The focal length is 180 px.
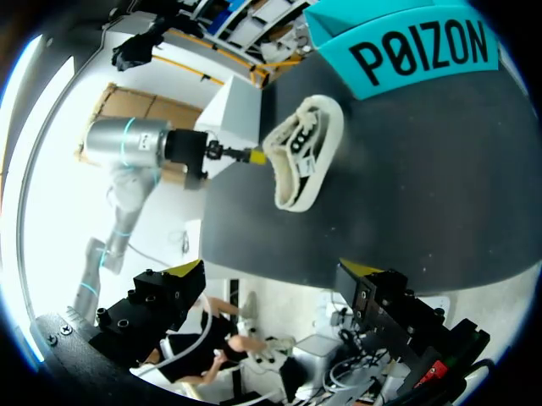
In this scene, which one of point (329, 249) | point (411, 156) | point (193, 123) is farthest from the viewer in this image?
point (193, 123)

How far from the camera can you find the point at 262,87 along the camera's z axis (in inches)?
80.27

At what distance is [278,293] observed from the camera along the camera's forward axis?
4.364 feet

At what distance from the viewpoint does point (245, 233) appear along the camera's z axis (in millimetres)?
512

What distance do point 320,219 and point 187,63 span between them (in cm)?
232.4

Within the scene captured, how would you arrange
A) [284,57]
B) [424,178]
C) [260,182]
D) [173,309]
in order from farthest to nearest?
[284,57] → [260,182] → [424,178] → [173,309]

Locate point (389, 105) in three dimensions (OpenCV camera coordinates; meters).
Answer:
(0.221, -0.179, 0.250)

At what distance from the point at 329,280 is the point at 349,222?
0.363 feet

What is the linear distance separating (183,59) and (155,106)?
0.781 meters

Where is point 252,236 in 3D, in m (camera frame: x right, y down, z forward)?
(-0.052, 0.098, 0.482)

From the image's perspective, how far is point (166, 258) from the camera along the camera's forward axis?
1.310 meters

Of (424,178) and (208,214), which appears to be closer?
(424,178)

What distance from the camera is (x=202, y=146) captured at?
0.946 ft

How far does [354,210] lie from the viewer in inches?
11.13

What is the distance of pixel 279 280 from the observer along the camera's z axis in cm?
37.5

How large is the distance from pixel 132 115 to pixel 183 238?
4.097ft

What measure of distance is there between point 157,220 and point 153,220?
0.131 ft

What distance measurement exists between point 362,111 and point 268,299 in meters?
1.533

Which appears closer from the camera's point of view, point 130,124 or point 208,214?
point 130,124

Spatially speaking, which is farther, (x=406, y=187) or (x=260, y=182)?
(x=260, y=182)

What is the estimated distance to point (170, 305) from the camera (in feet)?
0.204

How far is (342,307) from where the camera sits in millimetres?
785

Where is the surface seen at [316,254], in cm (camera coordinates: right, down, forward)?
(8.4, 10.2, 32.2)
